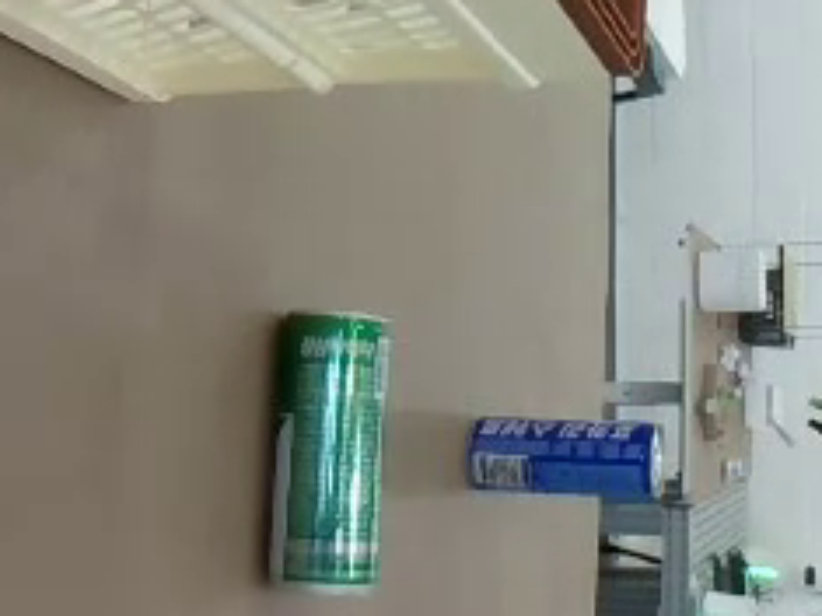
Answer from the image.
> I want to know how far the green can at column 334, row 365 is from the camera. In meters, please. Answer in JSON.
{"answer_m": 0.583}
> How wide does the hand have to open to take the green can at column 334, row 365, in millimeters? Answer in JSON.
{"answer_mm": 48}
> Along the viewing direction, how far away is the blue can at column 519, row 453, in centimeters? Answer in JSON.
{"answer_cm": 85.0}
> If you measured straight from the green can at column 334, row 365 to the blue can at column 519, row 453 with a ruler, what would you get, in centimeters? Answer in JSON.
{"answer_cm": 29.5}
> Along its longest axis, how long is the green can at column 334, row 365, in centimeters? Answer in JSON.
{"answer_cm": 12.8}
